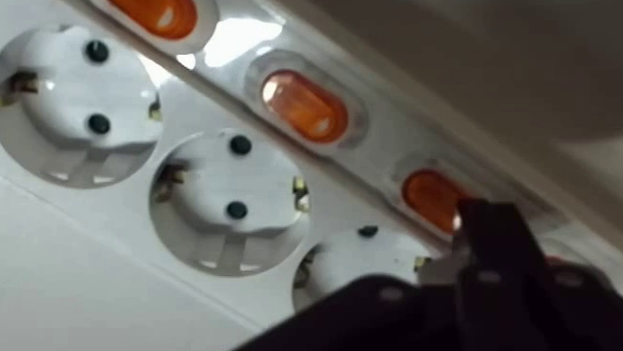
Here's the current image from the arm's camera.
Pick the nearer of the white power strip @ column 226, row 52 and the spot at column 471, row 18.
The white power strip @ column 226, row 52
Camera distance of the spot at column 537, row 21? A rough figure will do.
19 centimeters
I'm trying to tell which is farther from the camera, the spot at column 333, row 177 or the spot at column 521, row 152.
The spot at column 521, row 152
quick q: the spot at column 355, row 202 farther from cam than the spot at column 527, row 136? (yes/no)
No
